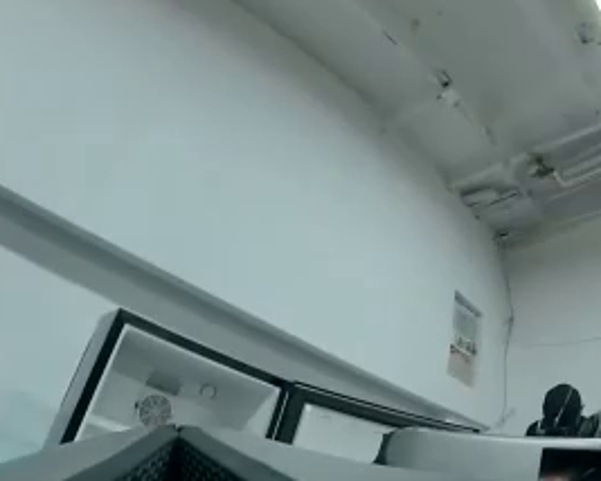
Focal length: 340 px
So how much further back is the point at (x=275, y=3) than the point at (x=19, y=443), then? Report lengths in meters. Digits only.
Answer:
1.02
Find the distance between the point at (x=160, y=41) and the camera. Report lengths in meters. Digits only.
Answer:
1.31
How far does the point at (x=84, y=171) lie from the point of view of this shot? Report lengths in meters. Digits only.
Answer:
0.96
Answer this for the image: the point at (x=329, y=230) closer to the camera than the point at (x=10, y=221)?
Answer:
no
